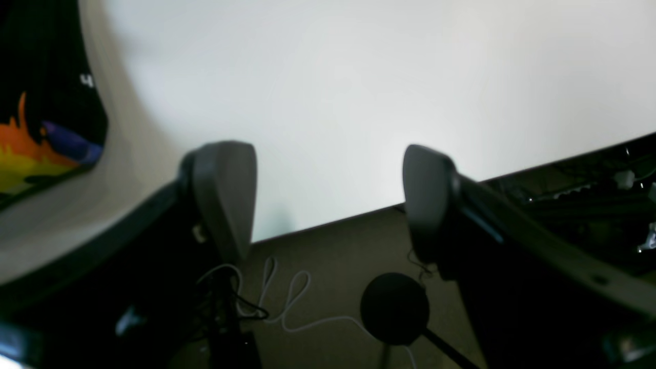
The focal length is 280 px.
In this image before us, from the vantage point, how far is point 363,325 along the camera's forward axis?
867mm

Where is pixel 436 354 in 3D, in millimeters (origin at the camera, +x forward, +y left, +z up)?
(873, -338, -531)

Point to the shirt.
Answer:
(41,103)

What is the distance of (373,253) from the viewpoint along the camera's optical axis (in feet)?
2.964

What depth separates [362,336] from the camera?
86.2 cm

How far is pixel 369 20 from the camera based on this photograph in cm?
25.1

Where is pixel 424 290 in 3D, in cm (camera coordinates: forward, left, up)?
(89.9, -30.7, -34.0)

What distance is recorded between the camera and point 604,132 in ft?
0.832

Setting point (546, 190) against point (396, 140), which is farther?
point (546, 190)

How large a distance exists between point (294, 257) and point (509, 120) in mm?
741

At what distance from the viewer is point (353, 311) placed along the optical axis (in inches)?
34.31

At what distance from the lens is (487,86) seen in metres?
0.249

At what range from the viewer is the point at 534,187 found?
3.256 ft

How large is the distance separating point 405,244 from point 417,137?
0.738 metres

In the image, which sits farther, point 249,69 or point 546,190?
point 546,190

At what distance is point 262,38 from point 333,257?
29.14 inches

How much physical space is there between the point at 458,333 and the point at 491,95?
0.887m
